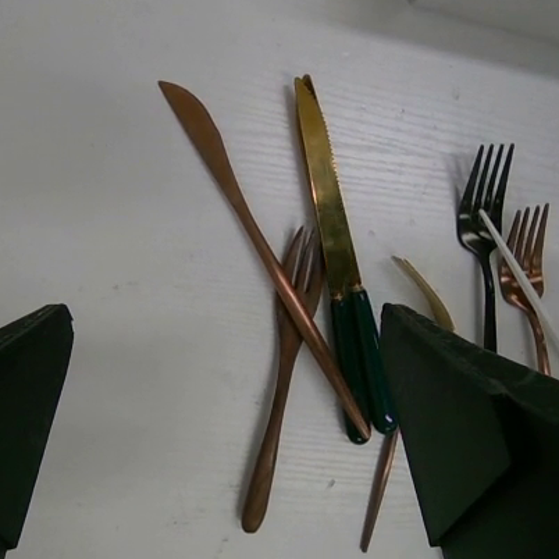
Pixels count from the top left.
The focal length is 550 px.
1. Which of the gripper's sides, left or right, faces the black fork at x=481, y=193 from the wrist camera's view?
right
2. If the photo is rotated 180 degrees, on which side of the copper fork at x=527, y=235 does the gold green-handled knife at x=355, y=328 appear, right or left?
right
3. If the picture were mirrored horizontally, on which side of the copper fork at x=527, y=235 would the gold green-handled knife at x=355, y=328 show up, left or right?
right
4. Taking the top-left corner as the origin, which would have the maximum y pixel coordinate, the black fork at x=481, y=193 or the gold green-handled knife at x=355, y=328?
the gold green-handled knife
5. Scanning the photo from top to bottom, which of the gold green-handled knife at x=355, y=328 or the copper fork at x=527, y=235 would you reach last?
the gold green-handled knife
